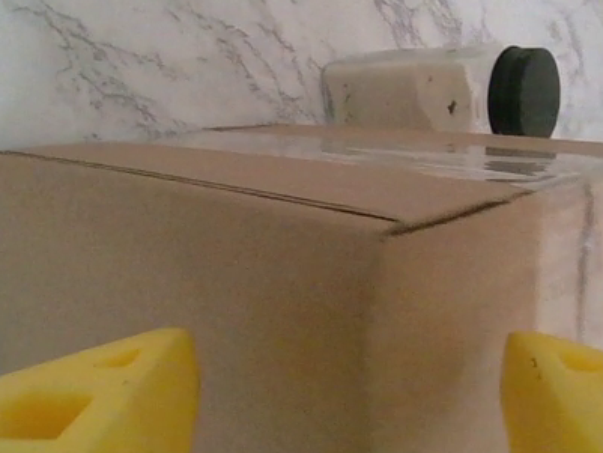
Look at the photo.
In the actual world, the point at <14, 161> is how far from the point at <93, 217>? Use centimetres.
4.6 cm.
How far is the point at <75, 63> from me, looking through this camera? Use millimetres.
206 mm.
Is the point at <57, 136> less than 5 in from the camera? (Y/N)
N.
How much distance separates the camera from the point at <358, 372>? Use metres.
0.091 m.
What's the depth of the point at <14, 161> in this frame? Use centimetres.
17.2 cm.
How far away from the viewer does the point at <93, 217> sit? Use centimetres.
14.4 cm.
